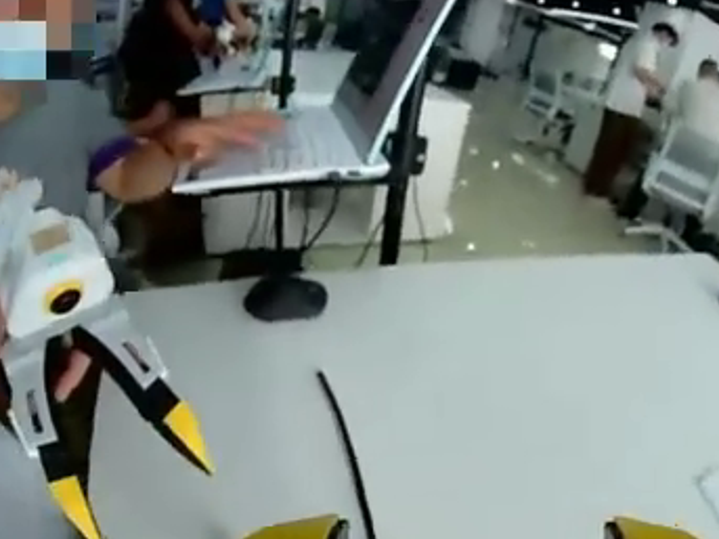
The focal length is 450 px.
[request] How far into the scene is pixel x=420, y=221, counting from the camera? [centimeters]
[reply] Maybe 219 cm.
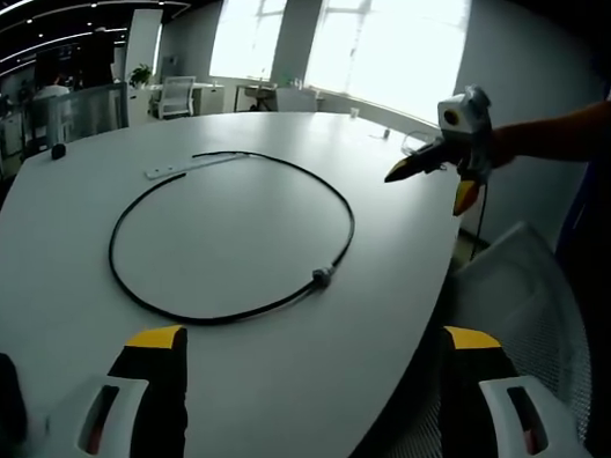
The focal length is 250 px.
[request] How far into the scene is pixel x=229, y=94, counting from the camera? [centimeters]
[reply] Maybe 379 cm.
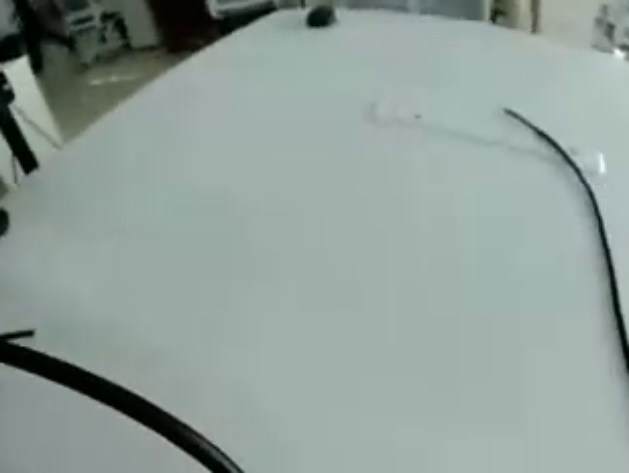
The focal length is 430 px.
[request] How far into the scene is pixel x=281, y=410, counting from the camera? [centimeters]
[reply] Maybe 25 cm.
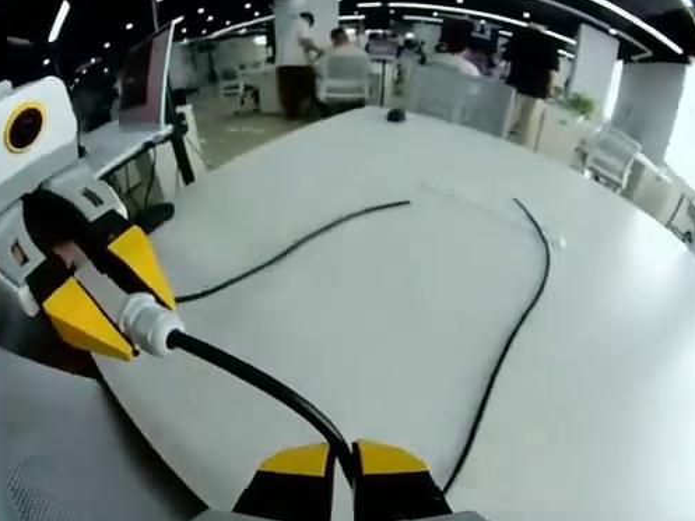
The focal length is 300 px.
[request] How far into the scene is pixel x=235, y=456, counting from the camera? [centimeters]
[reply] Maybe 20 cm.
